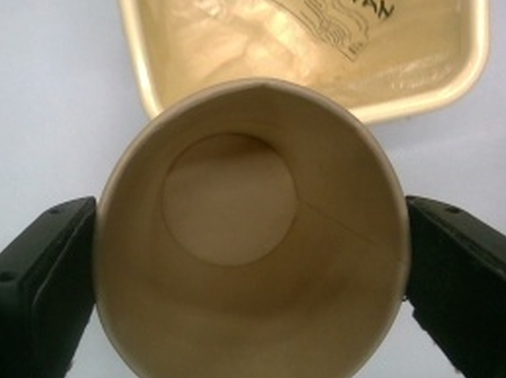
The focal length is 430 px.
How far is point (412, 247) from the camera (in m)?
0.093
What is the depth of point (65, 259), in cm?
7.6
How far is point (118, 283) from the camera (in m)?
0.099
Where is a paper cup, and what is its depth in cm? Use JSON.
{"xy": [248, 245], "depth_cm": 17.0}
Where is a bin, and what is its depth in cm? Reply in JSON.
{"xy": [469, 69], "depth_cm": 19.3}
